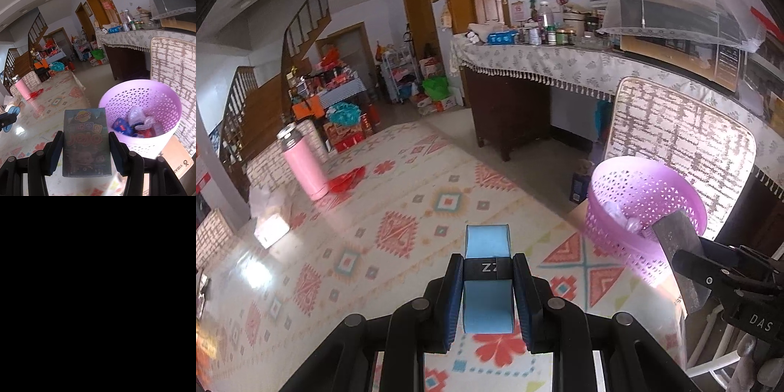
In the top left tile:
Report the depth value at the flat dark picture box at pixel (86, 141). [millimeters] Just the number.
102
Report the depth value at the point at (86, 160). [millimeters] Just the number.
88
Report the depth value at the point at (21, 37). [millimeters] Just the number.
3456
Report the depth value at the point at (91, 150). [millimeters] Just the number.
96
